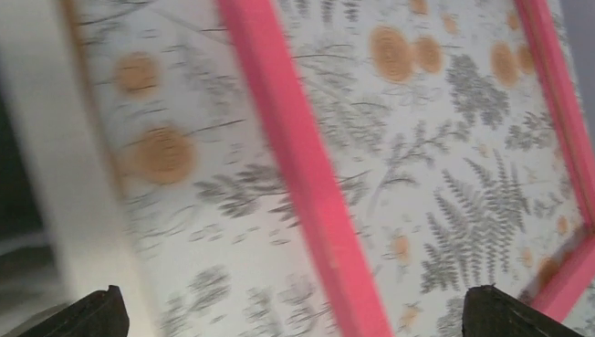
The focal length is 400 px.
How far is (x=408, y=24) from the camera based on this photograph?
0.952 ft

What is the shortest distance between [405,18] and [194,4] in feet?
0.53

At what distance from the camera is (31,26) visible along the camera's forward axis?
0.496 ft

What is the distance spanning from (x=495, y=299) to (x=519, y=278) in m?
0.29

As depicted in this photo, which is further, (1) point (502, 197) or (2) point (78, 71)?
(1) point (502, 197)

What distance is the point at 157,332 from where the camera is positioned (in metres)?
0.16

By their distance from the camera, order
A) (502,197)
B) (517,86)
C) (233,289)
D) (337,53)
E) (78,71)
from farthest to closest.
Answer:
(517,86)
(502,197)
(337,53)
(233,289)
(78,71)

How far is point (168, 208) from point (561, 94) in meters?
0.39

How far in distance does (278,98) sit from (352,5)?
0.338 ft

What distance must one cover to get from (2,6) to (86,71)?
1.43 inches

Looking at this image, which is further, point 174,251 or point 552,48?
point 552,48

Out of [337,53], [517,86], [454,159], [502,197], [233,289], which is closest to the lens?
[233,289]

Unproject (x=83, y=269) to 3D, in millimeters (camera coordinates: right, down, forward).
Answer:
(-84, 40, 151)

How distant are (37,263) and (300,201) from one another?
122mm

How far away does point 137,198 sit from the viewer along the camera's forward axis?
0.557ft

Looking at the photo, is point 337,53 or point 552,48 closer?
point 337,53

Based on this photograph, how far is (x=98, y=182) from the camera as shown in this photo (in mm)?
158

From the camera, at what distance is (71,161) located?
0.505 feet

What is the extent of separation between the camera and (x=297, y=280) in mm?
211

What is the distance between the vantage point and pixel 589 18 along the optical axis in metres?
0.45

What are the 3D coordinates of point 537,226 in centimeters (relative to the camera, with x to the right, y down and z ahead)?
(21.3, 5.1, 35.5)

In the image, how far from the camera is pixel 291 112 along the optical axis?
8.07 inches

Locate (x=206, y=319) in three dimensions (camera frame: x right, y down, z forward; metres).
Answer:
(-0.042, 0.070, 0.181)
